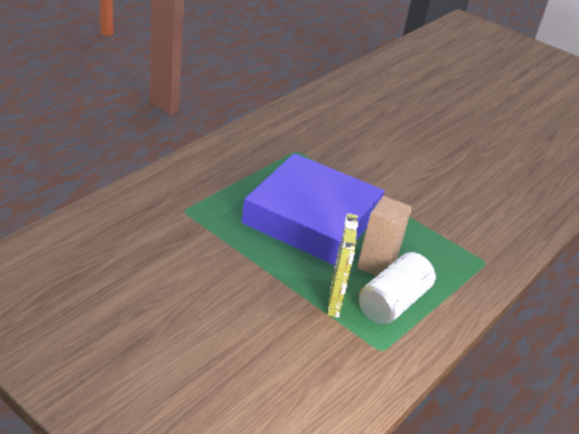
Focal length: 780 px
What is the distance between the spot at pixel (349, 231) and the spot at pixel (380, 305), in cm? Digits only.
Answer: 12.5
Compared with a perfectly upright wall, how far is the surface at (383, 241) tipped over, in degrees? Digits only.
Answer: 0
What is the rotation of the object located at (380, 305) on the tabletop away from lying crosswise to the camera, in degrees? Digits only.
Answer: 51
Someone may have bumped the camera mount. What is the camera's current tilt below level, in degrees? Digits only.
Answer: 38
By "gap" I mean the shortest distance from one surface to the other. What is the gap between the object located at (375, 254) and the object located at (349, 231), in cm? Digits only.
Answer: 4.7
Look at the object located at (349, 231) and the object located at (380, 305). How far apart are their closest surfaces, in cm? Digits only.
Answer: 2.4
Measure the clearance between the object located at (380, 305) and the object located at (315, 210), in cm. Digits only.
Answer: 8.2
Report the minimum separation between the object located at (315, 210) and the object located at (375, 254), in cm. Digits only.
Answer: 2.8
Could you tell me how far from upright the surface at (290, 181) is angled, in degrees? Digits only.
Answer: 90
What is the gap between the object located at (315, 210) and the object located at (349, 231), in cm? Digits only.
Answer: 3.8
